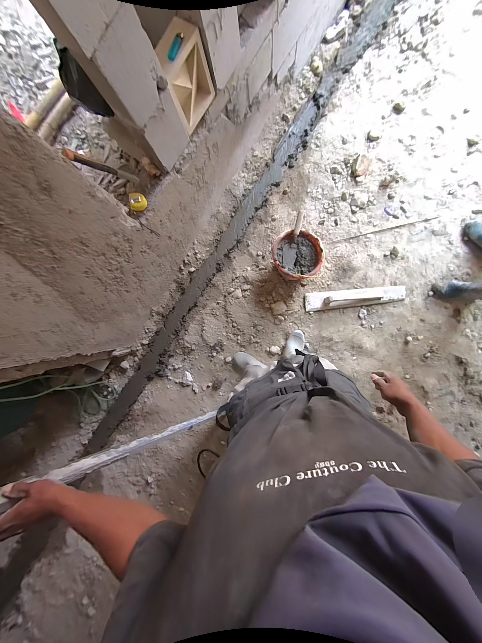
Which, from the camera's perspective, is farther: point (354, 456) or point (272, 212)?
point (272, 212)

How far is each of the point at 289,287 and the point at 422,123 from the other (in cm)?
123.5

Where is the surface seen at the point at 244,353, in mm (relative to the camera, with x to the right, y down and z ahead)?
(24, 209, 1331)

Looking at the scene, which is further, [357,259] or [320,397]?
[357,259]

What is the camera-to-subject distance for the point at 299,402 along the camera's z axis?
1.199ft

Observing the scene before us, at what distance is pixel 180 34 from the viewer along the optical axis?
0.67 metres

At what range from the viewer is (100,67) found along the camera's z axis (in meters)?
0.52

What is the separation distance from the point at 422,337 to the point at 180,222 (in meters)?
1.57

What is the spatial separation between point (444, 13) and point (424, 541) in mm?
2440

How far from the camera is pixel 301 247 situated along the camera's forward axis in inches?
47.29

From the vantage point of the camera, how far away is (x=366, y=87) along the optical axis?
127.5cm

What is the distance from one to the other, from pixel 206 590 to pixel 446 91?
2250mm

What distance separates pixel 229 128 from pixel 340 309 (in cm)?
116.7

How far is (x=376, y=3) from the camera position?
4.064ft

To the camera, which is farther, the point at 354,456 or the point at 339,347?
the point at 339,347

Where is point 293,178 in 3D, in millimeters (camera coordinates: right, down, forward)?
(343, -929, 1340)

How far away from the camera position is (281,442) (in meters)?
0.25

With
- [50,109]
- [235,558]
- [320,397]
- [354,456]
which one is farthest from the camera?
[50,109]

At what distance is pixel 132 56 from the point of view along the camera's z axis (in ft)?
1.86

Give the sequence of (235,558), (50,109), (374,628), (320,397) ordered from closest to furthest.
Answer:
(374,628)
(235,558)
(320,397)
(50,109)

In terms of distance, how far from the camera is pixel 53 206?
59.4cm

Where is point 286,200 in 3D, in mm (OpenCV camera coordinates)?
(305, -794, 1357)

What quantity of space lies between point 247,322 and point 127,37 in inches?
46.46
